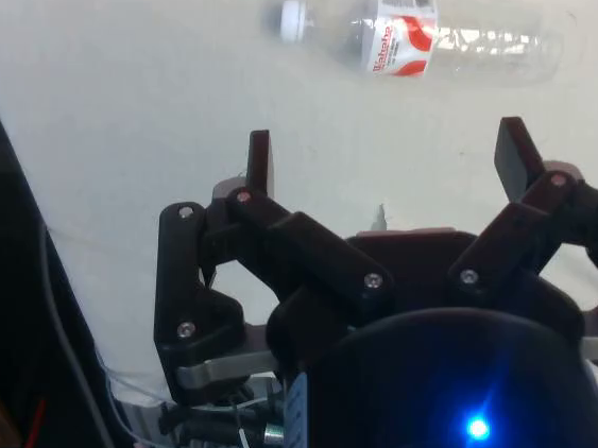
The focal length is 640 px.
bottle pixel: <432, 35>
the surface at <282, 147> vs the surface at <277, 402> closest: surface at <282, 147>
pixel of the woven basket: Woven basket not found
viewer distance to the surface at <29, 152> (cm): 66
